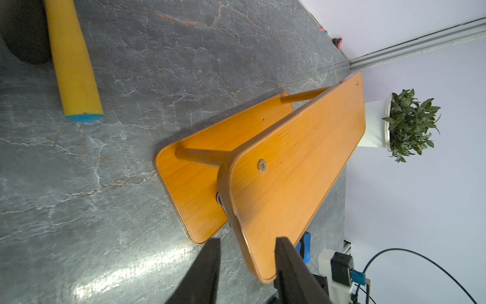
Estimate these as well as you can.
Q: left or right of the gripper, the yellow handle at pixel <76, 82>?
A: Left!
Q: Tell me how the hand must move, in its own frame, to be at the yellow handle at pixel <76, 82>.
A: 0.136 metres left, 0.071 metres up, 0.084 metres forward
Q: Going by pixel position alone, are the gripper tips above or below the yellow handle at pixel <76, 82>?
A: Below
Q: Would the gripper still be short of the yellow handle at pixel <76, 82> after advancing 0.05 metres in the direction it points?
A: yes
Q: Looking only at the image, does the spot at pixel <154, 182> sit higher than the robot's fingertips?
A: Yes
